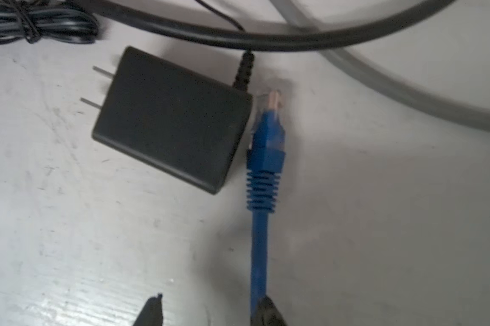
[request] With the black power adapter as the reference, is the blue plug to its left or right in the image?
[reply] Right
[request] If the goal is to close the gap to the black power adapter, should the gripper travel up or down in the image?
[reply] Up
